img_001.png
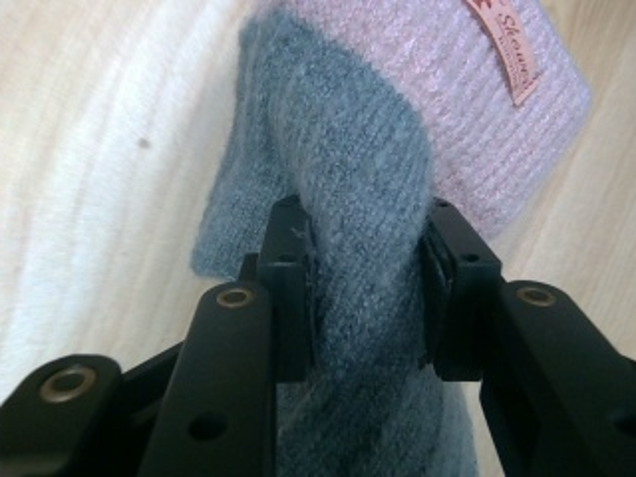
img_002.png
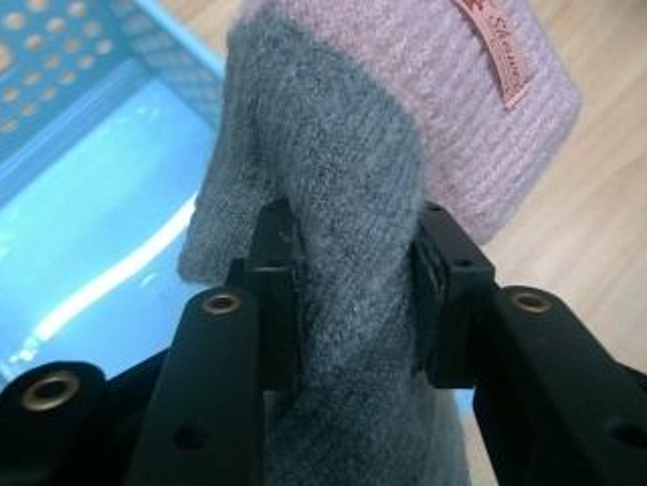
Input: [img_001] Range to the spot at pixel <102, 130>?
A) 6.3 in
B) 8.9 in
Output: A
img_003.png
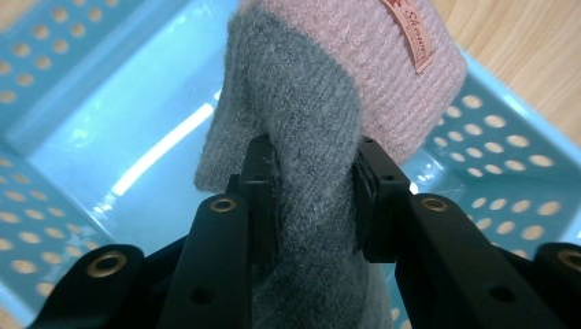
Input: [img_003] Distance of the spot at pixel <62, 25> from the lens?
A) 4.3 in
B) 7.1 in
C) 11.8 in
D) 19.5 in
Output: B
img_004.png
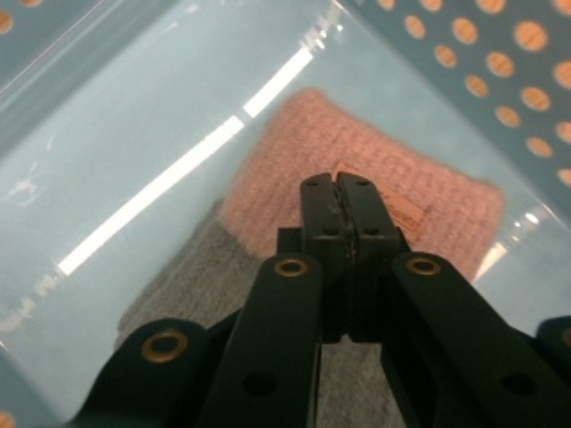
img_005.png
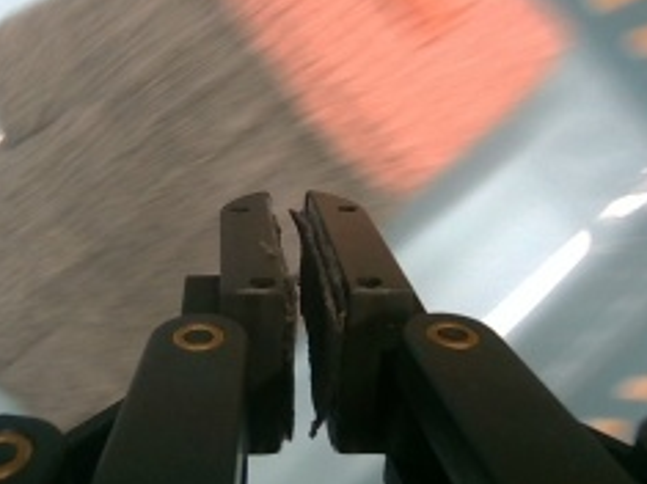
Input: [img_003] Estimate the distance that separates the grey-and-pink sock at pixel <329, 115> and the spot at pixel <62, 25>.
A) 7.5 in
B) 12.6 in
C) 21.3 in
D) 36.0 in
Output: A
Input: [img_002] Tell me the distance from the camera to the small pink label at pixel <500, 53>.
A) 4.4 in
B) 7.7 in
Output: A
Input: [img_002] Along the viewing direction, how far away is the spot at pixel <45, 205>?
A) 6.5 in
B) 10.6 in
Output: B
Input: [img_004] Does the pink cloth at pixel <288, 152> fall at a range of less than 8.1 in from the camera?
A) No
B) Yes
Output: B
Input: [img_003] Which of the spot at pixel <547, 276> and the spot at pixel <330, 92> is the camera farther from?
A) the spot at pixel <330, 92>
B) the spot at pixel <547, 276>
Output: A
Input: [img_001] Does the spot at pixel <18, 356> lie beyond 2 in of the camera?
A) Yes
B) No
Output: A
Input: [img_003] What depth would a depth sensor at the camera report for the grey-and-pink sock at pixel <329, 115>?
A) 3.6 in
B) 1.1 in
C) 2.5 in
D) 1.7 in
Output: A
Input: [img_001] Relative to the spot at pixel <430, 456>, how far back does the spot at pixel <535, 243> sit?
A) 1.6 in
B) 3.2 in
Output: B
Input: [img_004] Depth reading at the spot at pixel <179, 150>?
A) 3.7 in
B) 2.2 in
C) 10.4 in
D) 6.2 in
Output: D
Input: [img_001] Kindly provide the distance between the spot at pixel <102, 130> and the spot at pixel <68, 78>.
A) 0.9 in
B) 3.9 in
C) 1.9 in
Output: A
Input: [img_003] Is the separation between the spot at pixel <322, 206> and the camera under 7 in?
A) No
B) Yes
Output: B
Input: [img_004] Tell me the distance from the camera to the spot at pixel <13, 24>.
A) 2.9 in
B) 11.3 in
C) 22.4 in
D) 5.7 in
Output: D
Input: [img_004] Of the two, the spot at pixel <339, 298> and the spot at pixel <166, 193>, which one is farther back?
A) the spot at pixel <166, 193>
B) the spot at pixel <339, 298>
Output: A
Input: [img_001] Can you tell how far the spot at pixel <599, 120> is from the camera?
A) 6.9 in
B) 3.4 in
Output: A
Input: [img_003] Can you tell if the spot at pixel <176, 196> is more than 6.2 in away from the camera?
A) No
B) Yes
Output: B
